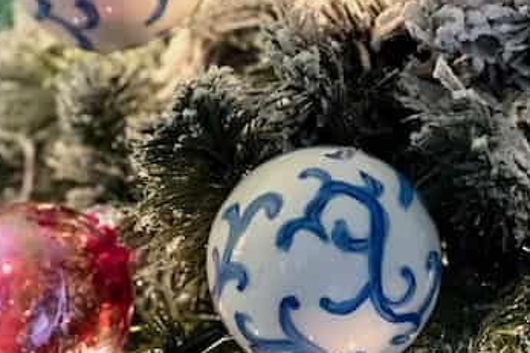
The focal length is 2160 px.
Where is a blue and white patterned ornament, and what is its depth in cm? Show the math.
Location: (324, 265)
Edge pixels: (232, 191), (416, 335)
Span in pixels = √((416 - 232)² + (335 - 191)²) = 234 px
True span ≈ 7.9 cm
Depth = focal length × true span / span in pixels = 2160 × 7.9 / 234 = 72.9 cm
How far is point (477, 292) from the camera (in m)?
0.782
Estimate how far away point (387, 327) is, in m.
0.734
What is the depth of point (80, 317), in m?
0.810
